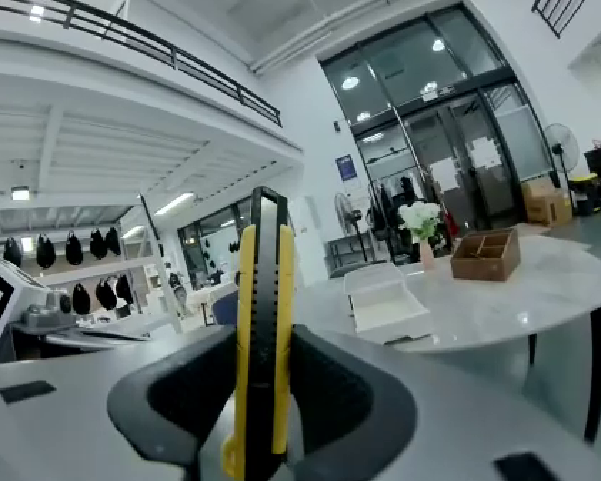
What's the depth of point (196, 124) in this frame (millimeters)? 1908 millimeters
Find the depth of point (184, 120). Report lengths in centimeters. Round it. 176 centimeters
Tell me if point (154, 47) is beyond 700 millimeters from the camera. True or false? True
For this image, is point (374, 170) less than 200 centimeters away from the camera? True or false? False
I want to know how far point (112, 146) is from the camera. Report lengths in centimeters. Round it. 175 centimeters
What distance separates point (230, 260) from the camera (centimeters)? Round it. 519 centimeters
